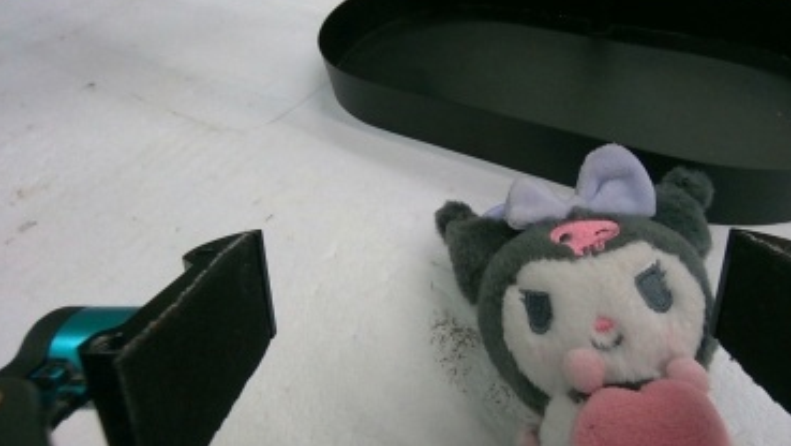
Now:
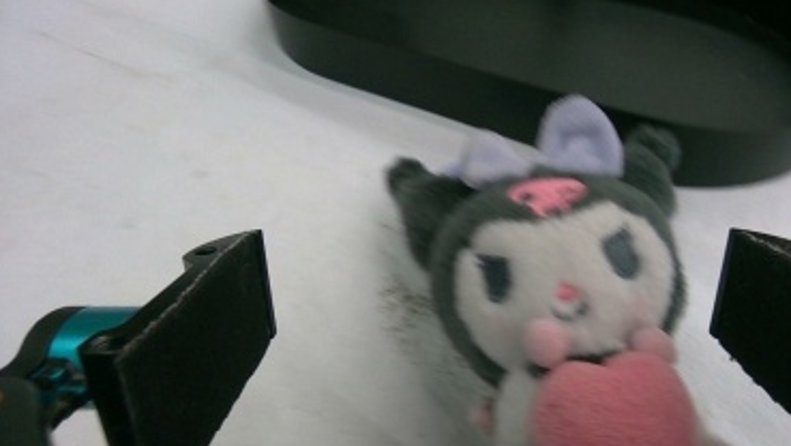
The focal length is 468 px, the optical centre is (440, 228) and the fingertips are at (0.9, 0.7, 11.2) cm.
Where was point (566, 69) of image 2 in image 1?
[602, 114]
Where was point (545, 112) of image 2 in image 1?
[583, 158]
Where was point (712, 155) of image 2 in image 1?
[749, 193]
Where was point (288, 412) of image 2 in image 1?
[350, 435]
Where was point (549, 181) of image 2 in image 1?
[586, 222]
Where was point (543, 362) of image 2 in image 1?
[582, 388]
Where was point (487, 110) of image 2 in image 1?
[529, 156]
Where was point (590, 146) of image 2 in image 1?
[625, 189]
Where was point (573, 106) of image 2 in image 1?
[607, 152]
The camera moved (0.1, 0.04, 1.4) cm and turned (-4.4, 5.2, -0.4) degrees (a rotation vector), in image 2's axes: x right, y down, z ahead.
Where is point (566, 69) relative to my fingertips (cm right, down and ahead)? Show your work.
Match in image 1: (602, 114)
Lens distortion: small, but the parallax is too slight for a reliable depth
Depth by eye ≈ 22.7 cm
Right of the camera = (x − centre x) × depth ÷ focal length = (566 − 440) × 22.7 ÷ 468 = 6.1 cm
Down from the camera = (y − centre y) × depth ÷ focal length = (69 − 228) × 22.7 ÷ 468 = -7.7 cm
Offset = (right, down, depth) − fingertips = (6.1, -7.7, 22.7) − (0.9, 0.7, 11.2) = (5.2, -8.4, 11.5) cm
Between the fingers? no
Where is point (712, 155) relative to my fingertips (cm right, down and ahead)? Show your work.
Match in image 1: (749, 193)
Lens distortion: small
Without the rotation = (749, 193) rotated by (4.4, -5.2, 0.4) degrees = (694, 161)
Parallax in x = 694 − 712 = -18 px
Pixels from centre = 694 − 440 = 254 px
Depth = (focal length × move right − pixels from centre × move ahead) ÷ parallax = (468 × 0.1 − 254 × 1.4) ÷ (-18) = (46.8 − 355.6) ÷ (-18) = -308.8 ÷ (-18) = 17.2 cm
Right of the camera = (x − centre x) × depth ÷ focal length = (712 − 440) × 17.2 ÷ 468 = 10.0 cm
Down from the camera = (y − centre y) × depth ÷ focal length = (155 − 228) × 17.2 ÷ 468 = -2.7 cm
Offset = (right, down, depth) − fingertips = (10.0, -2.7, 17.2) − (0.9, 0.7, 11.2) = (9.1, -3.4, 6.0) cm
Between the fingers? no
